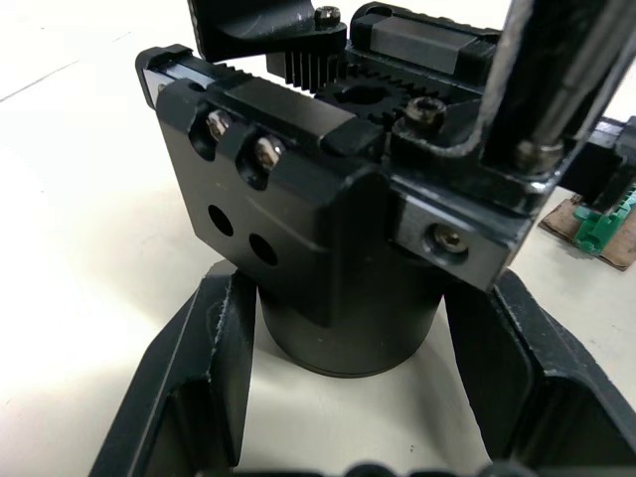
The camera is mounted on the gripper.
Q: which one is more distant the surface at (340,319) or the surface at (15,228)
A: surface at (15,228)
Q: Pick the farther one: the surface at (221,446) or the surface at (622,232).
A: surface at (622,232)
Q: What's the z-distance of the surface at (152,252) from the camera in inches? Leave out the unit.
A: 4.8
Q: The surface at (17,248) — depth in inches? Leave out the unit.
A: 4.9
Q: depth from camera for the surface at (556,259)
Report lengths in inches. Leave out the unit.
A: 4.9
